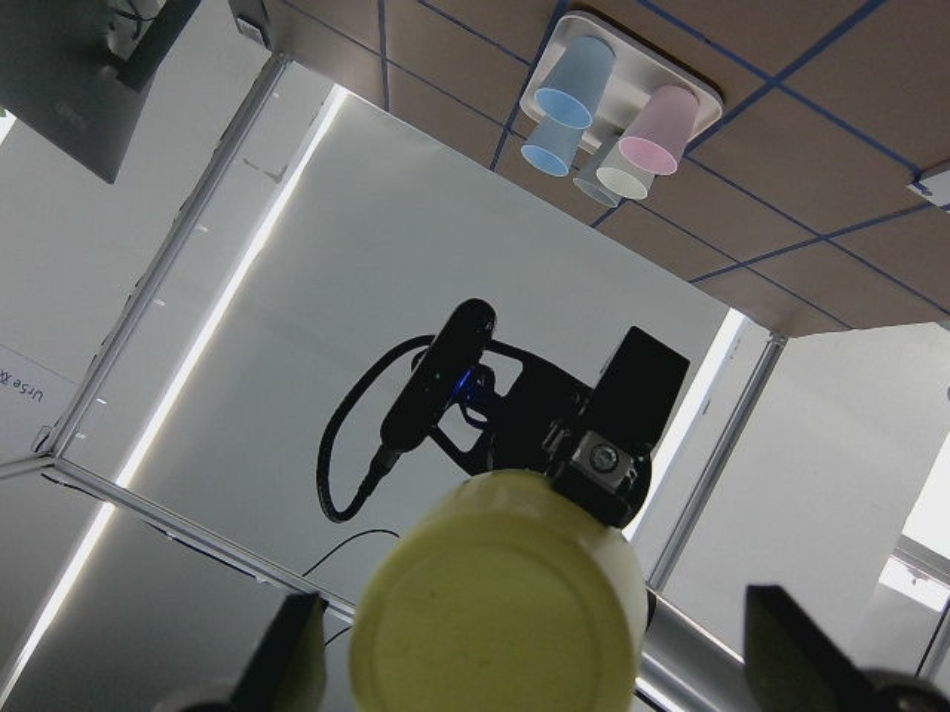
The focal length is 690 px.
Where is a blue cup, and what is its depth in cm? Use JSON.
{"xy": [569, 95], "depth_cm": 79.3}
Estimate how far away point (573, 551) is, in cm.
14.6
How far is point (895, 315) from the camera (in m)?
1.100
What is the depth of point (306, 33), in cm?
122.6
